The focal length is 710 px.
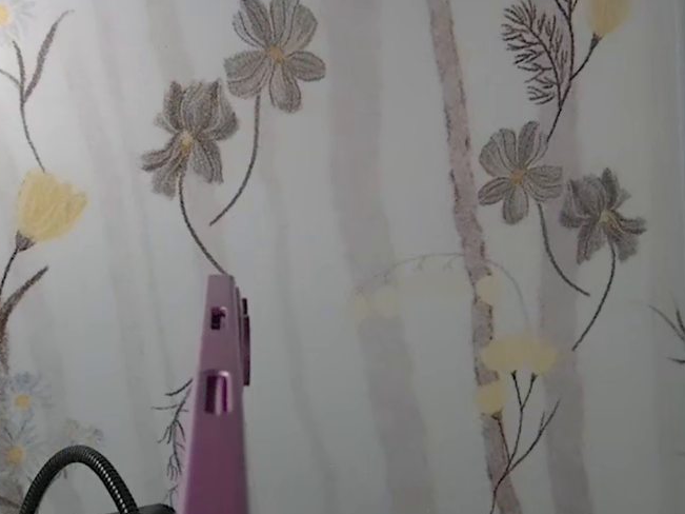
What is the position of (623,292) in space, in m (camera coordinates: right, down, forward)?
(0.307, 0.040, 0.882)

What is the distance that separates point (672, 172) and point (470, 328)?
0.27 meters

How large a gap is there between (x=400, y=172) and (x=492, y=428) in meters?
0.31

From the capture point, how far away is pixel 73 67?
0.70 meters

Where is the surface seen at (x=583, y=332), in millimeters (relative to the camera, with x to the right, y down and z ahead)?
(265, 83, 881)

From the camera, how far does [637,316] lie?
35.07 inches

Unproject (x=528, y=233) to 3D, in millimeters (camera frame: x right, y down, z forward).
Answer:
(197, -23, 847)

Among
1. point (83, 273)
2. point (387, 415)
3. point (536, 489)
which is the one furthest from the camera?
point (536, 489)

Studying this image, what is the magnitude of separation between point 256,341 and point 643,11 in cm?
52.1

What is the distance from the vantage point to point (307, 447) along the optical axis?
32.76 inches

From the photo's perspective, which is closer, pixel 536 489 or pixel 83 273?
pixel 83 273

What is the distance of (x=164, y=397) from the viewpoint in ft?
2.56

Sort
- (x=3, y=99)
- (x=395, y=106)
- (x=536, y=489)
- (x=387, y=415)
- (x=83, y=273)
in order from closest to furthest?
(x=3, y=99) → (x=83, y=273) → (x=395, y=106) → (x=387, y=415) → (x=536, y=489)

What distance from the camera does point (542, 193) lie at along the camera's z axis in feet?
2.76

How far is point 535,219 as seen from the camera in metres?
0.85

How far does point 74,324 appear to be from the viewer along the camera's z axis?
2.441 feet

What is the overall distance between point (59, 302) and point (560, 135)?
56.8cm

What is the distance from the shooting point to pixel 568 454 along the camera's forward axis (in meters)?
0.91

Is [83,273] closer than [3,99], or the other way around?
[3,99]

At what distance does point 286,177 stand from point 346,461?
1.049ft

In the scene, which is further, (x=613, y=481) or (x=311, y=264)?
(x=613, y=481)

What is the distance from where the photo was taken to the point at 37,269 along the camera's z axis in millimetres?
725

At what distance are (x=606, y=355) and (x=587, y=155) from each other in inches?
8.59
